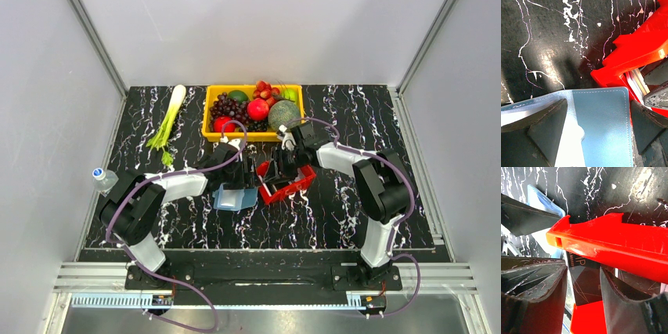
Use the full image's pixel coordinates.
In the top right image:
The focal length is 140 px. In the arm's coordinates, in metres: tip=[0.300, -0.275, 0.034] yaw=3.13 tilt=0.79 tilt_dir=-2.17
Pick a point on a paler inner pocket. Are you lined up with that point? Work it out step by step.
Paler inner pocket: pixel (508, 116)
Where the gripper would land if lowered vertically: (597, 102)
Gap right in the picture ~ -0.084 m
Gap up in the picture ~ -0.002 m
Picture right, in the arm's axes = (cos(yaw), sin(yaw)) = (cos(3.13), sin(3.13)) = (-1.000, 0.012)
Picture up, in the arm's axes = (-sin(yaw), cos(yaw)) = (-0.012, -1.000)
Move = gap right * picture right + gap up * picture up = -0.084 * (-1.000, 0.012) + (-0.002) * (-0.012, -1.000) = (0.084, 0.001) m
Target = tip + move = (0.300, -0.275) + (0.084, 0.001) = (0.384, -0.274) m
Length of the move = sqrt(0.084**2 + 0.001**2) = 0.084 m
Lined up (within 0.02 m)? 0.084 >= 0.02, so no
